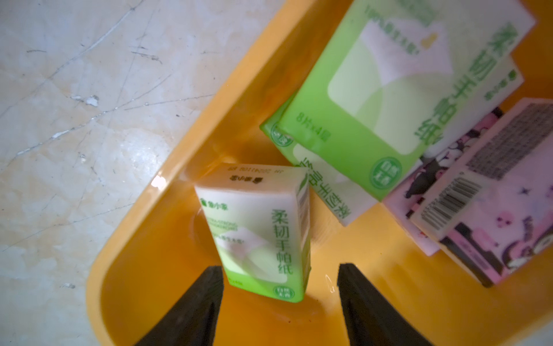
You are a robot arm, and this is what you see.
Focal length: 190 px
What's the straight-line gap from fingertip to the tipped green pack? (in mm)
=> approximately 22 mm
